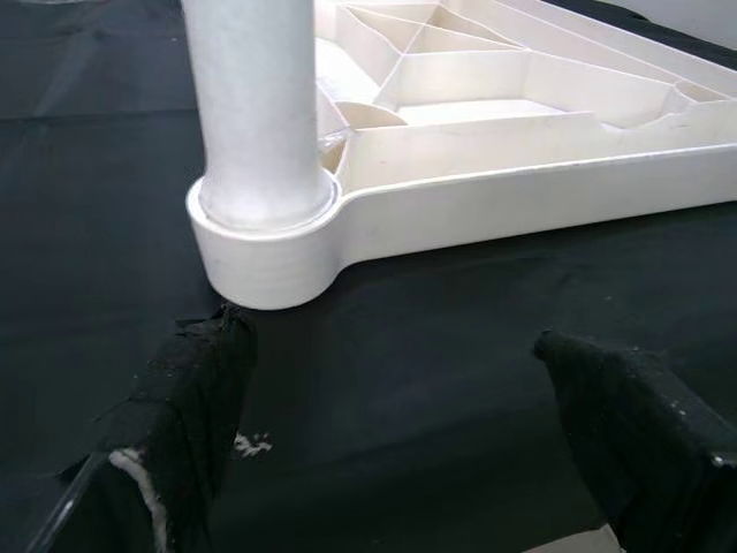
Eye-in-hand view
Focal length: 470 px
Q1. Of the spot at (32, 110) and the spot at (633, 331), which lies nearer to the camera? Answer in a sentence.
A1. That would be the spot at (633, 331).

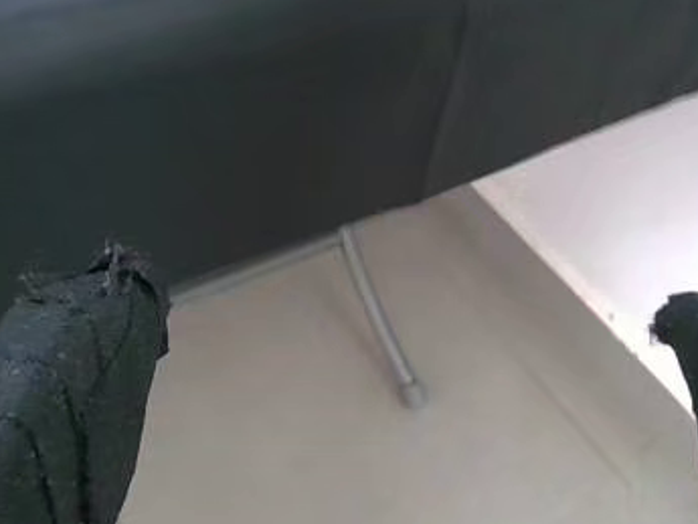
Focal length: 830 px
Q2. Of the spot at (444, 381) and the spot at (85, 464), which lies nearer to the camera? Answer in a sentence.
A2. That would be the spot at (85, 464).

